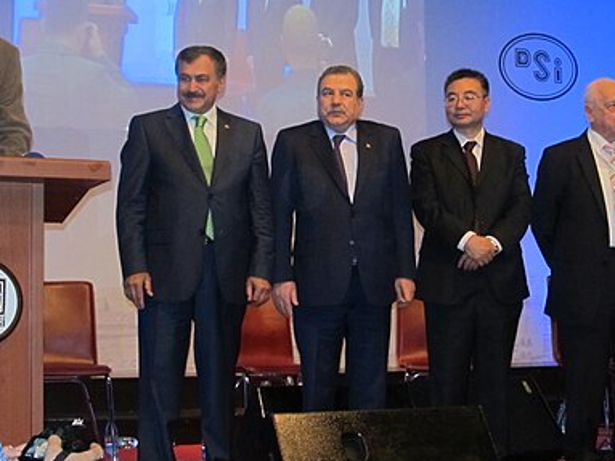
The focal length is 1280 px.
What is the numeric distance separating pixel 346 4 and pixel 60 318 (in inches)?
104

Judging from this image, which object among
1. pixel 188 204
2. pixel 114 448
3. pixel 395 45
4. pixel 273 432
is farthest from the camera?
pixel 395 45

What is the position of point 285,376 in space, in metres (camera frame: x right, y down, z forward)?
(-0.11, 0.73, 6.42)

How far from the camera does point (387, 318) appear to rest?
4788 mm

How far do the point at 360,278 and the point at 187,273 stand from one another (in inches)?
25.8

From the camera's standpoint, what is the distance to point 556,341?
701 cm

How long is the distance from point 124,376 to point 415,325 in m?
1.63

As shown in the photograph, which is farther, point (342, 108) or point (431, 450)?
point (342, 108)

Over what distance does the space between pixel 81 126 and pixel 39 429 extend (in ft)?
12.7

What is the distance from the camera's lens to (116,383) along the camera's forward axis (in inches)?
281

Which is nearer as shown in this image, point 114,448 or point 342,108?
point 342,108

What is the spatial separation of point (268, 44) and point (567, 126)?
2.14 metres

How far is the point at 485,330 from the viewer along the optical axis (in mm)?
4969

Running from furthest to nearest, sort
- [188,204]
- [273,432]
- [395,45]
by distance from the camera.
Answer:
1. [395,45]
2. [188,204]
3. [273,432]

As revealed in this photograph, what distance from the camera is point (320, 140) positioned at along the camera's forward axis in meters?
4.85

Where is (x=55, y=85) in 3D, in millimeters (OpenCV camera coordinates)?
(-1362, -781, 6958)

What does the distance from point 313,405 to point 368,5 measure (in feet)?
11.9

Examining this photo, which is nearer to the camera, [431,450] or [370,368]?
[431,450]

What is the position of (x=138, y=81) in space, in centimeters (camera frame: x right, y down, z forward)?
(-93, -83, 711)

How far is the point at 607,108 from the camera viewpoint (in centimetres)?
526

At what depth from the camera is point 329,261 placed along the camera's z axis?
4.71 meters

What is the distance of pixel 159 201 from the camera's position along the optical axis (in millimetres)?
4576

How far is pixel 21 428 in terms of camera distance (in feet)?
11.0
